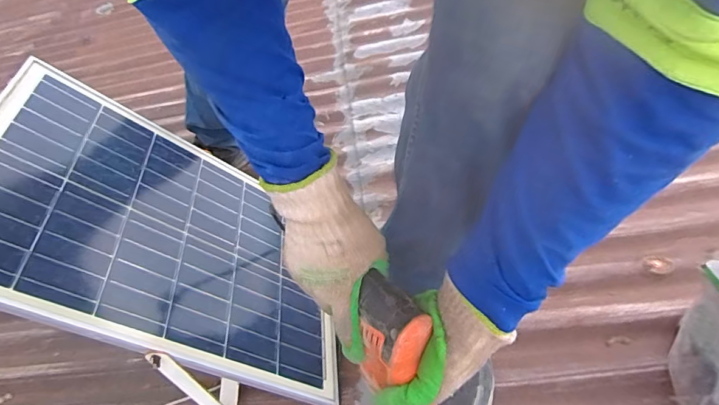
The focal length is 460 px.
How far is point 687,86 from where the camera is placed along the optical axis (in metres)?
0.25

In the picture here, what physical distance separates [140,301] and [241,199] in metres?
0.27

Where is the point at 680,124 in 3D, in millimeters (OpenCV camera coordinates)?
(163, -39, 262)

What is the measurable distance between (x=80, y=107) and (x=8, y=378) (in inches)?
20.01

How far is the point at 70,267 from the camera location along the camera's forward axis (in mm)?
455

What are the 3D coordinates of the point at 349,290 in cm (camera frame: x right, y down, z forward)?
(-1.1, 8.0, 41.2)

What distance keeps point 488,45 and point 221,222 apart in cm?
47.7

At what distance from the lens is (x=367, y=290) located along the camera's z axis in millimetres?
424

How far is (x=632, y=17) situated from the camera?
247mm

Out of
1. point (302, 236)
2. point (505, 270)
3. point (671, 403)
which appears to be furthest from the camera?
point (671, 403)

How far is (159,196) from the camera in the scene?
0.61m

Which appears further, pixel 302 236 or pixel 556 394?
pixel 556 394

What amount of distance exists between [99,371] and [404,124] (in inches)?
25.55

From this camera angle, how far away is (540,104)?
0.31m

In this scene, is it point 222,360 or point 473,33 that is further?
point 222,360

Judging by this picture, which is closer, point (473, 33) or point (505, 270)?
point (473, 33)

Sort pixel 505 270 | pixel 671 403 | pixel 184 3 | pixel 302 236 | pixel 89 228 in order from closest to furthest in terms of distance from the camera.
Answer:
pixel 184 3
pixel 505 270
pixel 302 236
pixel 89 228
pixel 671 403

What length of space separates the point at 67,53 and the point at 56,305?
155.8cm

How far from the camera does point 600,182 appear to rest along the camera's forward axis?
0.29 metres

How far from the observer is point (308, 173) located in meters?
0.38

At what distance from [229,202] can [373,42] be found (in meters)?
0.78

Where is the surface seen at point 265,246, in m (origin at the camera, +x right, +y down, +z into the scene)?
(-0.152, 0.071, 0.710)

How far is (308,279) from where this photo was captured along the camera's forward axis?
1.375 feet
